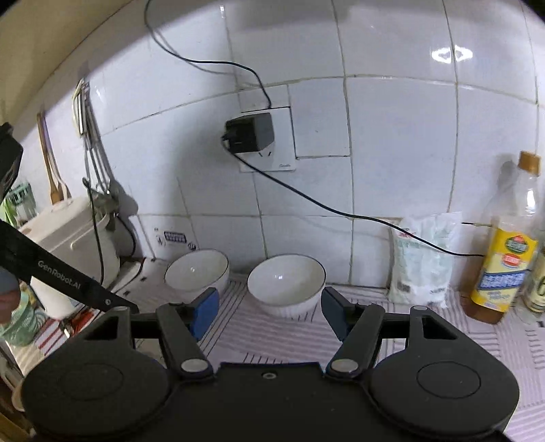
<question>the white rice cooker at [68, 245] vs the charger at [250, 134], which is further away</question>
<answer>white rice cooker</answer>
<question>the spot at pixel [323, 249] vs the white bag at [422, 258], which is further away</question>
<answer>spot at pixel [323, 249]</answer>
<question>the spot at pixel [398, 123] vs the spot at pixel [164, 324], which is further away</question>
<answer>spot at pixel [398, 123]</answer>
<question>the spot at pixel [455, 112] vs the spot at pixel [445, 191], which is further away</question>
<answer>spot at pixel [445, 191]</answer>
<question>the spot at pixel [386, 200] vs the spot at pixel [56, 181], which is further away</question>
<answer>spot at pixel [56, 181]</answer>
